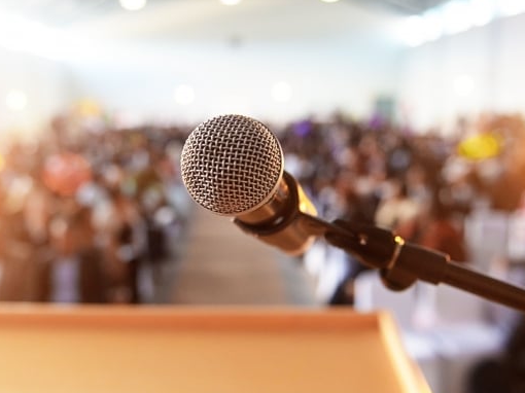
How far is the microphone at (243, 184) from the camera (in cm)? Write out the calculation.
Edge pixels: (218, 115), (295, 255)
Real span across the view ≈ 17.3 cm
Span in pixels = √((295 - 218)² + (255 - 115)²) = 160 px
Focal length ≈ 650 px
Distance from the camera = focal length · real span / span in pixels = 650 · 17.3 / 160 = 70.3 cm
